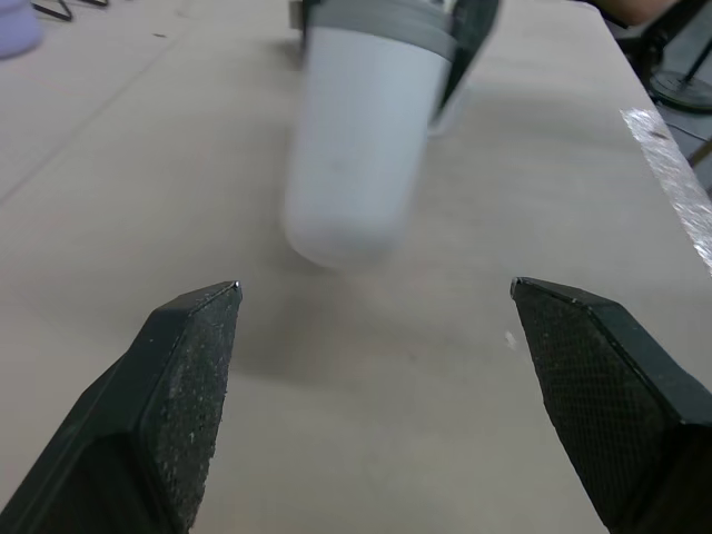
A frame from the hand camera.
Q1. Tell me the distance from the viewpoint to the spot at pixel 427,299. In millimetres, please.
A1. 190 mm.

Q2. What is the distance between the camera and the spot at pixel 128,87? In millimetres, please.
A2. 293 mm.

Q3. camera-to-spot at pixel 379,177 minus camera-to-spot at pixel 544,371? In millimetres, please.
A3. 44 mm.

